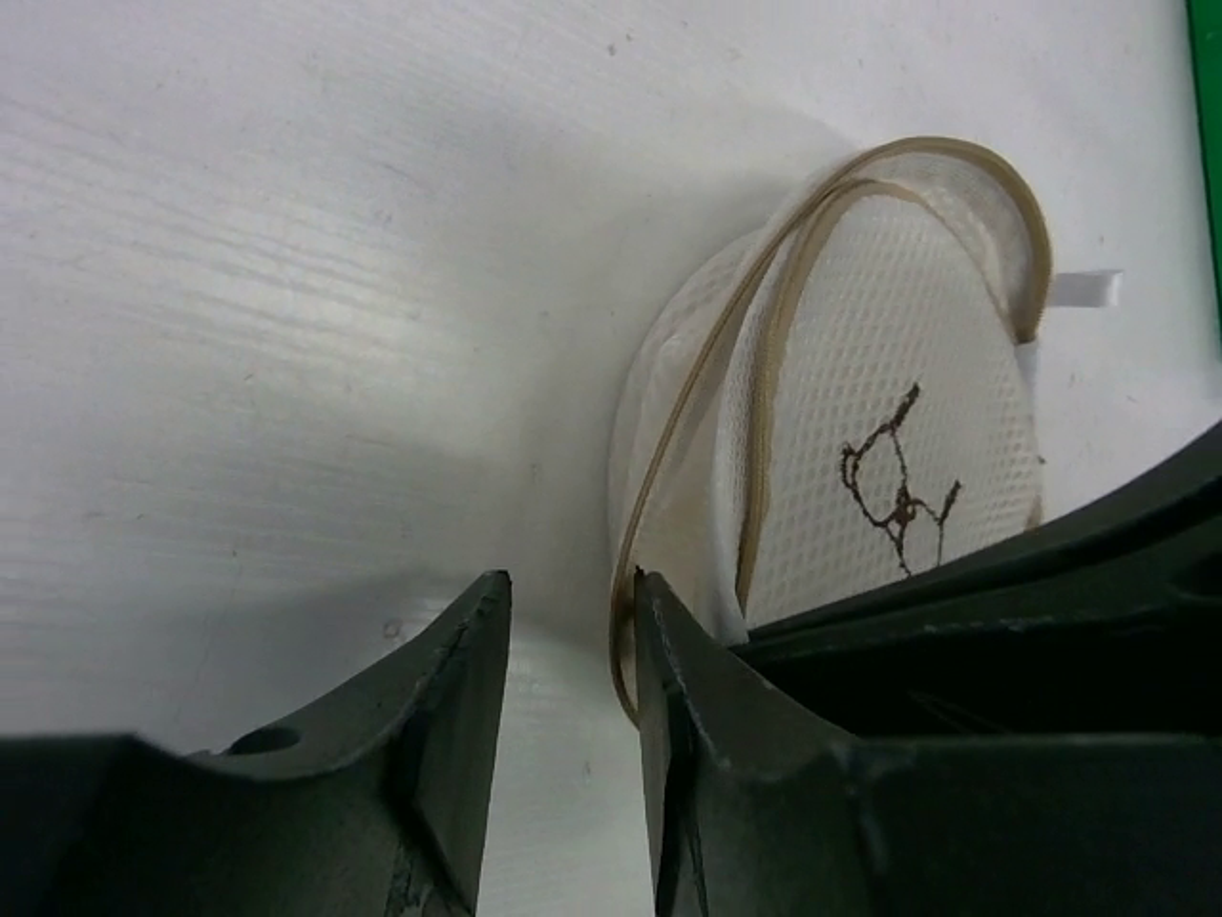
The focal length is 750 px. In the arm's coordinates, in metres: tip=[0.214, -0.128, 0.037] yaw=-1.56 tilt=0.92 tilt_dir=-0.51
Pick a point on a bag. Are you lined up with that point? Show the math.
Bag: at (825, 438)
Going straight down, the gripper lands at: (516, 560)
Error right in the picture ≈ 0.074 m
Error up in the picture ≈ 0.027 m
Picture right, in the arm's axes = (cos(yaw), sin(yaw)) = (cos(-1.56), sin(-1.56)) = (0.011, -1.000)
Picture up, in the arm's axes = (-sin(yaw), cos(yaw)) = (1.000, 0.011)
Move = error right * picture right + error up * picture up = 0.074 * (0.011, -1.000) + 0.027 * (1.000, 0.011) = (0.028, -0.074) m
Goal = tip + move = (0.214, -0.128) + (0.028, -0.074) = (0.242, -0.202) m
Length of the move = sqrt(0.028^2 + (-0.074)^2) = 0.079 m
Lined up (within 0.02 m)? 0.079 >= 0.02, so no
